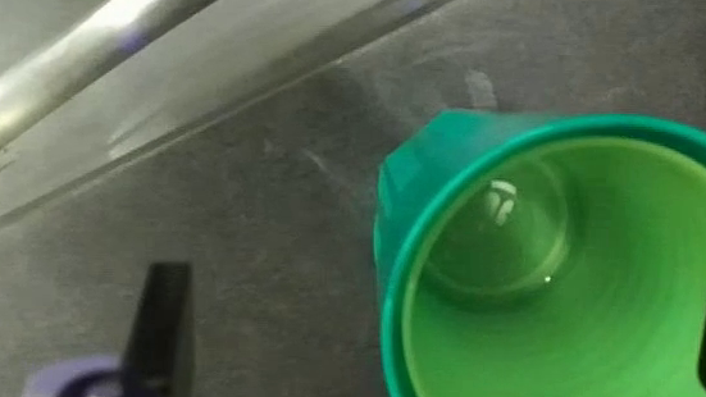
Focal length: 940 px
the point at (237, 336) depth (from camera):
0.299 meters
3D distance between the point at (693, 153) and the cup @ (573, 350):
0.077 meters
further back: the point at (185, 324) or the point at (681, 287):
the point at (681, 287)
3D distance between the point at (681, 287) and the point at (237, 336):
0.138 meters
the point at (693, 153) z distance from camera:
0.186 meters
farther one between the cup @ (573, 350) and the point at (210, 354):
the point at (210, 354)
